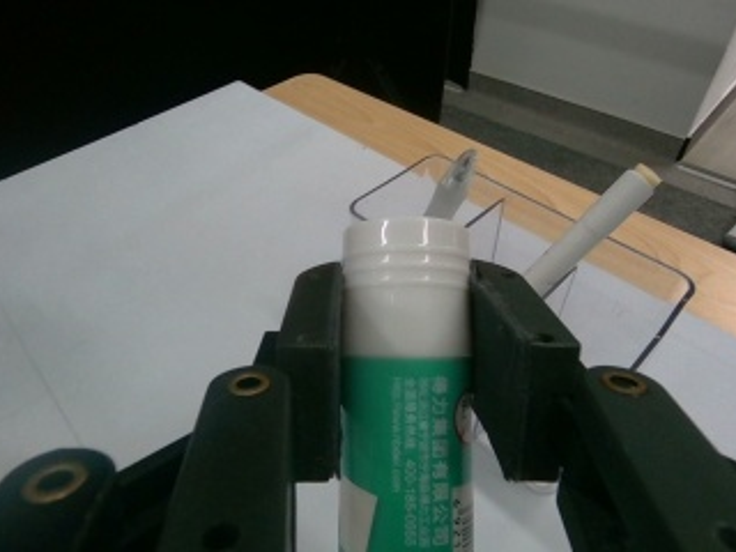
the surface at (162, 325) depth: 31.1 cm.
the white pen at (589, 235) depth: 21.1 cm.
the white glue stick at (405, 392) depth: 7.6 cm.
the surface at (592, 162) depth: 149.9 cm.
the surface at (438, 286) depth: 7.9 cm.
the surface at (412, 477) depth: 7.4 cm.
